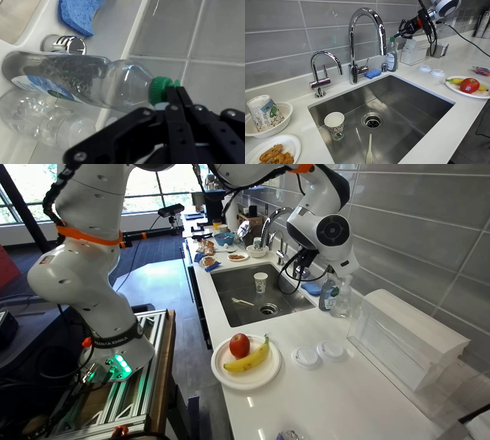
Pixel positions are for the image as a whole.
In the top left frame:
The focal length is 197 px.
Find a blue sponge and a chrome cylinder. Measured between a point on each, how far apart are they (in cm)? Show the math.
Blue sponge: pixel (80, 7), depth ≈ 33.3 cm
Chrome cylinder: pixel (76, 45), depth ≈ 29.4 cm
Difference across the image ≈ 7.2 cm
Depth difference = 33.3 - 29.4 = 3.9 cm
Straight-line distance = √(difference across the image² + depth difference²) = √(7.2² + 3.9²) = 8.2 cm
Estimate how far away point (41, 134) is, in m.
0.23
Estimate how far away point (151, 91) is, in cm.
17.8
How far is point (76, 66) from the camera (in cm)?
20.4
